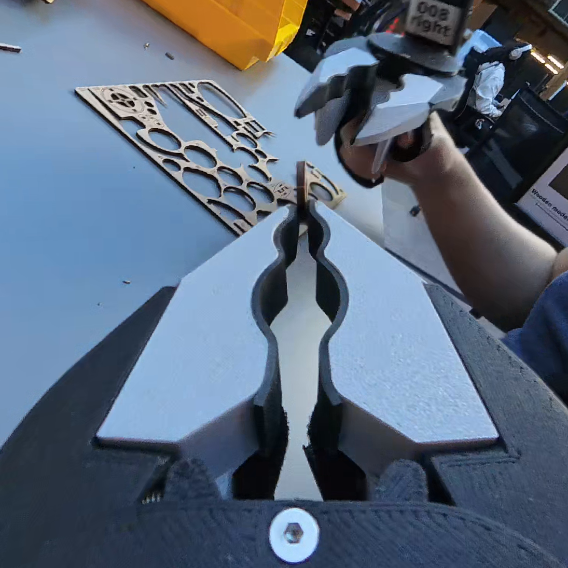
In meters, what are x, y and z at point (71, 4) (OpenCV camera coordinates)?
(-0.191, -0.256, 0.367)

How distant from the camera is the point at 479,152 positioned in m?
2.414

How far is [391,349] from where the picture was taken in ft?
0.262

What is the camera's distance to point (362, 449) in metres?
0.073

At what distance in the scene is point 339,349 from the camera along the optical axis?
81mm

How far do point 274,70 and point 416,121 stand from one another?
406 mm

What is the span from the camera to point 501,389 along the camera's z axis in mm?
72

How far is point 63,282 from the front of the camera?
19.1 centimetres

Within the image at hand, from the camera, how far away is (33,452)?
0.225 ft

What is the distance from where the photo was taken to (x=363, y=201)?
1.447ft

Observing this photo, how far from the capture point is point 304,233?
12.38 inches

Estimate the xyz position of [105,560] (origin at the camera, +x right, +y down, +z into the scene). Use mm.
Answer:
(-20, 31, 53)

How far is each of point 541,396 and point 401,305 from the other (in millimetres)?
30

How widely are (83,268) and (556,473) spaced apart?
0.196 meters

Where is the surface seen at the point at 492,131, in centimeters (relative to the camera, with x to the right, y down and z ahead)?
(122.7, -90.5, 229.0)

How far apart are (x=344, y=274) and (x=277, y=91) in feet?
1.610
